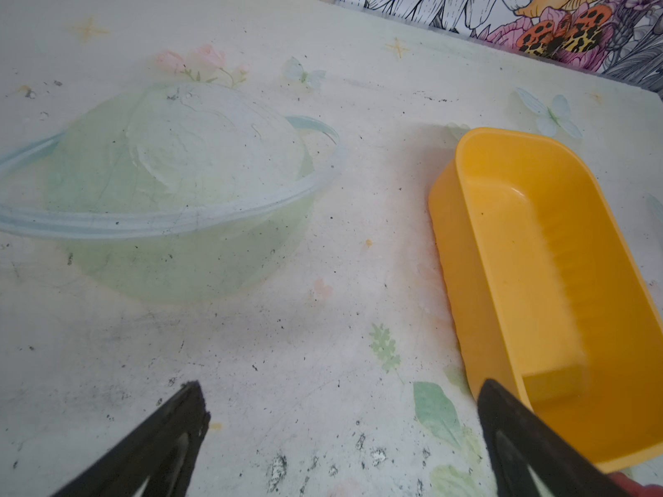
**Say which is nearer to the lens: the surface at (642, 422) or the bin located at (558, 266).**
surface at (642, 422)

**Please report the distance between the lens and the surface at (18, 370). [cm] Number only.**
17

**Pick the farther one: the surface at (467, 433) or the surface at (72, 351).**
surface at (467, 433)

